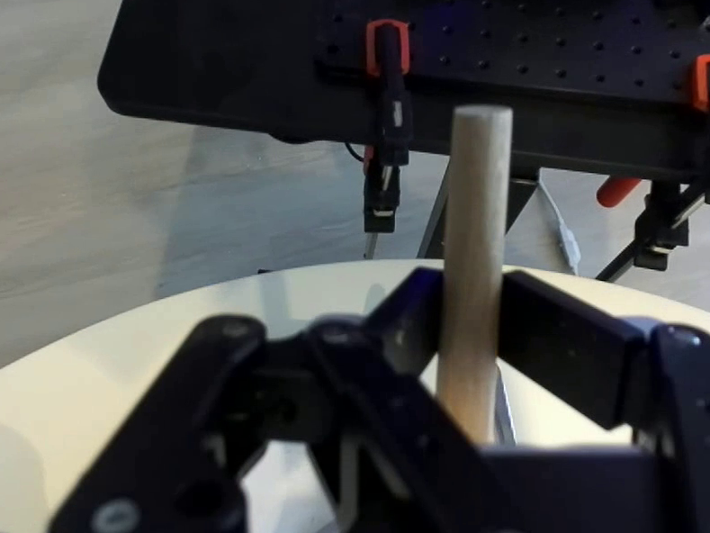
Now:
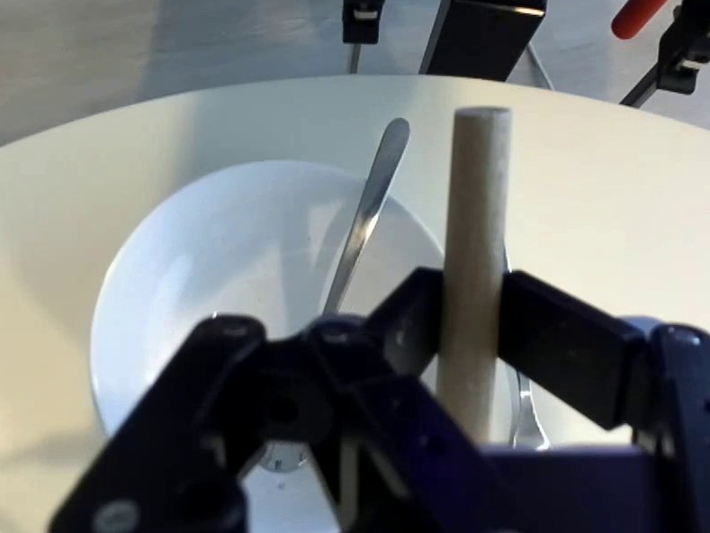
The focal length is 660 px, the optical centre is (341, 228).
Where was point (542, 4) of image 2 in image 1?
[534, 176]
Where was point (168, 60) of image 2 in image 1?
[197, 191]
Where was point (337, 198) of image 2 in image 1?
hidden
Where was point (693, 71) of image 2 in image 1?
[663, 254]
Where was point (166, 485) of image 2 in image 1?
on the gripper
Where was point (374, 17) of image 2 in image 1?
[390, 215]
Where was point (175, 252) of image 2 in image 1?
hidden
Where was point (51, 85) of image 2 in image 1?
[90, 217]
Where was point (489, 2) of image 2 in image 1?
hidden
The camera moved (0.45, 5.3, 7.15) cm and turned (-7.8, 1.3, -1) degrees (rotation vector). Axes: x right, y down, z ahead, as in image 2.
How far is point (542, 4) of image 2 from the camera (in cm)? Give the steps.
Same point in image 1: (534, 176)
Lens distortion: small
With the camera's turn undone = (534, 176) rotated by (7.8, -1.3, 1) degrees = (523, 88)
Shift in y = 88 - 4 = 84 px
Pixels from centre = 88 - 228 = -140 px
Depth = (focal length * move down - pixels from centre * move ahead) / shift = (660 * 5.3 - (-140) * 7.15) / 84 = (3498 - (-1001)) / 84 = 4499 / 84 = 53.6 cm
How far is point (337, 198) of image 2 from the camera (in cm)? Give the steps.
Same point in image 1: hidden, so can't triangulate
Depth ≈ 33.7 cm
